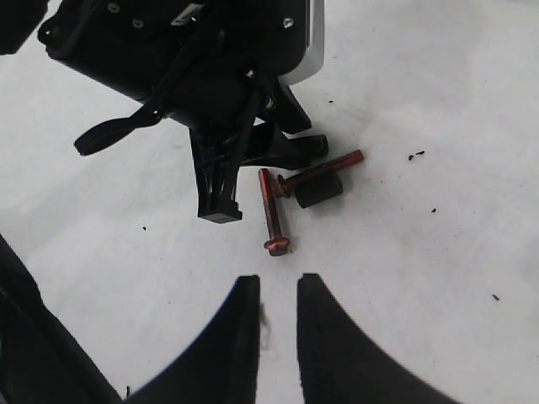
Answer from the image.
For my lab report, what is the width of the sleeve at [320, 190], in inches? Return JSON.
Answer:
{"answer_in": 0.7}
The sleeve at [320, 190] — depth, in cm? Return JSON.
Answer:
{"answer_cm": 29.9}
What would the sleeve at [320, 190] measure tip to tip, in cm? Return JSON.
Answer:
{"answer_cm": 3.6}
